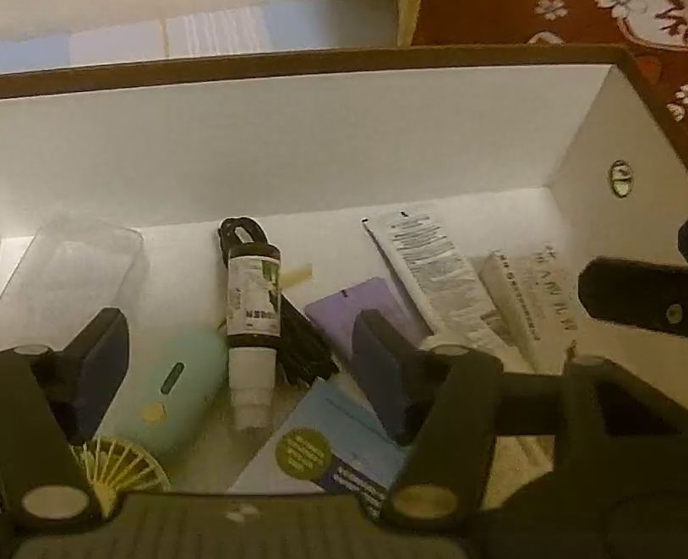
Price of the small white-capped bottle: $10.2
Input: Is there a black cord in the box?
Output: Yes, there is.
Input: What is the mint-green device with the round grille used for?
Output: It is used to blow air and keep a person cool.
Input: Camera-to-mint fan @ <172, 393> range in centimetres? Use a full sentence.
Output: The mint fan @ <172, 393> appears at a camera distance of 25.8 cm.
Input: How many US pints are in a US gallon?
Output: 8 pints
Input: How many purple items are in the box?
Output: There is one purple item.
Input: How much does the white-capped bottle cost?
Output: $10.2
